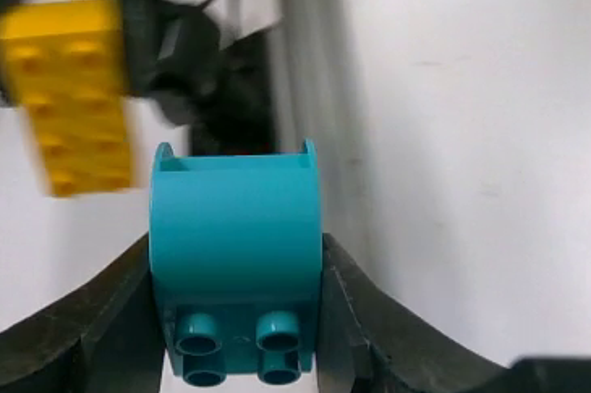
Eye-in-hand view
Jaw opening for the teal lego? In inches, please. Leave out the unit. 1.3
How far should the jaws open to grab the yellow brick? In inches, please. Leave out the unit. 1.2
What's the biggest dimension of the yellow brick? In inches, please. Leave out the unit. 2.4
When you look at this photo, can you tell me which of the two, the yellow brick or the teal lego, is positioned farther away from the camera that took it? yellow brick
Length of the teal lego (longest side)? In inches, please. Leave out the unit. 1.9
Length of the straight line joining the teal lego @ (232,220) and the yellow brick @ (55,50)? In inches, please. Leave out the unit. 3.6
